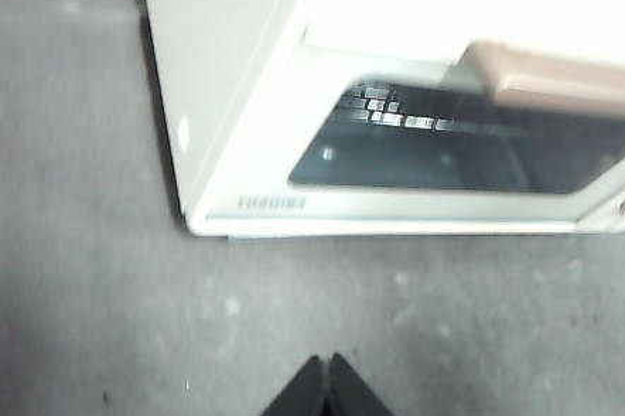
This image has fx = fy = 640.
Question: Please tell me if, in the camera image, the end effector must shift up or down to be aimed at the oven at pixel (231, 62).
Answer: Up.

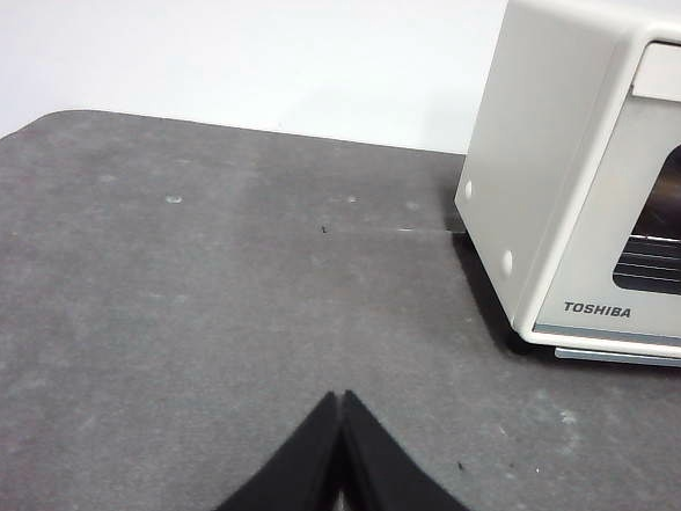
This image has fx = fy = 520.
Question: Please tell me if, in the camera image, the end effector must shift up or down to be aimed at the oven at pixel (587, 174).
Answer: Up.

